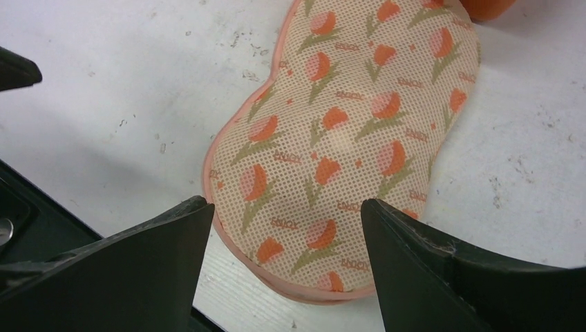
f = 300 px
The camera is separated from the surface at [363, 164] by 24 cm.
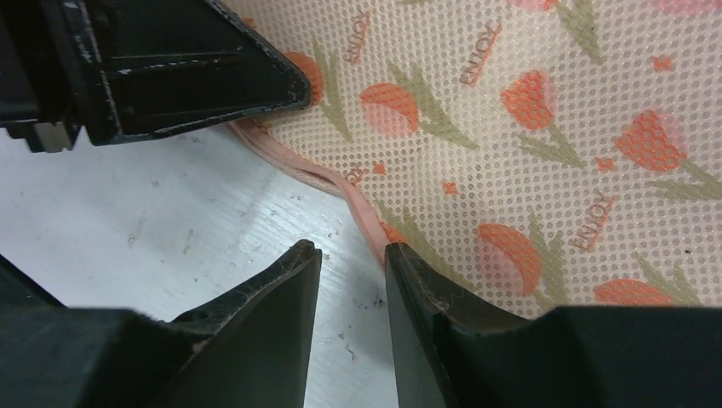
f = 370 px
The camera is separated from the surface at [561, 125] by 13 cm.
